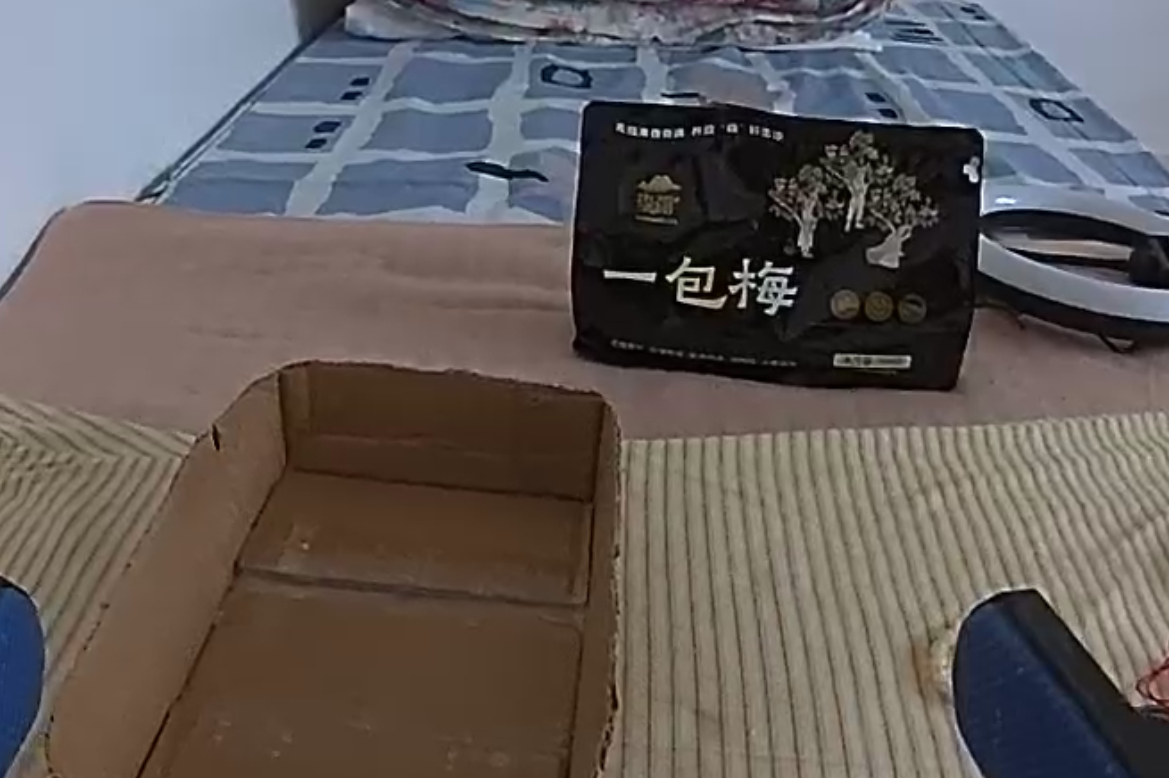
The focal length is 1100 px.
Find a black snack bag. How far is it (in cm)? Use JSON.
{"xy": [736, 243], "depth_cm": 61.6}
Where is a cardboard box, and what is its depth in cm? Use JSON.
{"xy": [339, 695], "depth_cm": 40.4}
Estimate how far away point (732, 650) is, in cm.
42.8
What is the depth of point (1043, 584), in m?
0.446
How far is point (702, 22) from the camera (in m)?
1.342
